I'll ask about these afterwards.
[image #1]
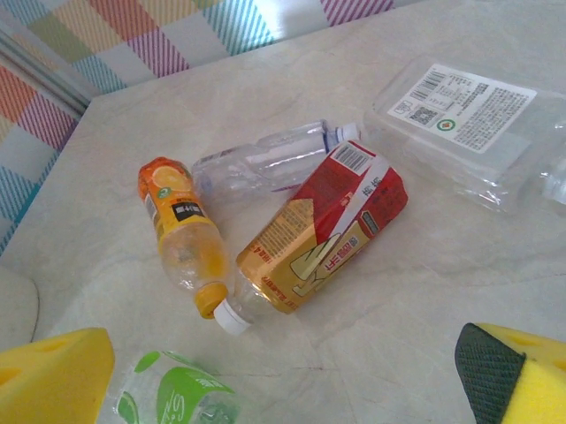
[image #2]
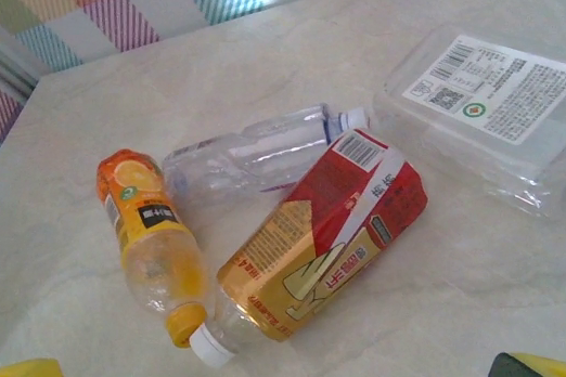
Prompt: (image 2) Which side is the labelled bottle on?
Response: left

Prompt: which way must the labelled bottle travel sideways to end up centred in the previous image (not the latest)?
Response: right

